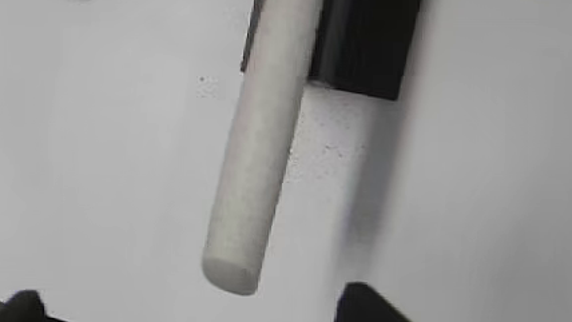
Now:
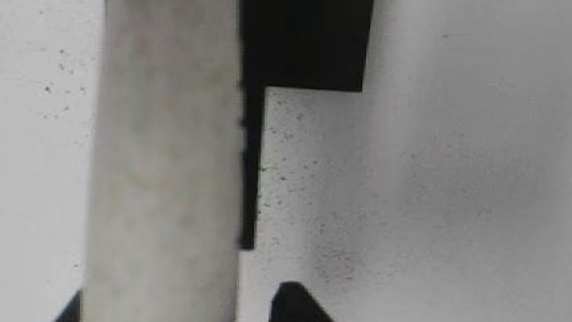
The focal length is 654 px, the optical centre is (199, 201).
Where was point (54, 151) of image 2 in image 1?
[197, 118]
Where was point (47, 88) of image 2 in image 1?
[202, 78]
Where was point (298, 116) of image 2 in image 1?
[356, 115]
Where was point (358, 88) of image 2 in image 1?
[395, 99]
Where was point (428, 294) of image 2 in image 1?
[428, 252]
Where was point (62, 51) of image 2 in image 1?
[217, 56]
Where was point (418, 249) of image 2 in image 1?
[424, 217]
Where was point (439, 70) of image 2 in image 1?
[447, 95]
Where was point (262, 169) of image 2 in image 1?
[327, 146]
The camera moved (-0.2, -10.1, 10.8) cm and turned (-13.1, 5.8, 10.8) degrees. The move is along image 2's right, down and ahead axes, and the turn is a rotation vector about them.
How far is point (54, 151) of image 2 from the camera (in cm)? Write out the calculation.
In image 1: (197, 118)
Lens distortion: small
With the camera's turn undone = (197, 118) rotated by (13.1, -5.8, -10.8) degrees = (97, -33)
Parallax in y = -33 − 151 = -184 px
Pixels from centre = -33 − 201 = -234 px
Depth = (focal length × move down − pixels from centre × move ahead) ÷ parallax = (654 × (-10.1) − (-234) × 10.8) ÷ (-184) = (-6605.4 − (-2527.2)) ÷ (-184) = -4078.2 ÷ (-184) = 22.2 cm
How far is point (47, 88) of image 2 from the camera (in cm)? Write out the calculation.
In image 1: (202, 78)
Lens distortion: small
With the camera's turn undone = (202, 78) rotated by (13.1, -5.8, -10.8) degrees = (94, -79)
Parallax in y = -79 − 88 = -167 px
Pixels from centre = -79 − 201 = -280 px
Depth = (focal length × move down − pixels from centre × move ahead) ÷ parallax = (654 × (-10.1) − (-280) × 10.8) ÷ (-167) = (-6605.4 − (-3024)) ÷ (-167) = -3581.4 ÷ (-167) = 21.4 cm
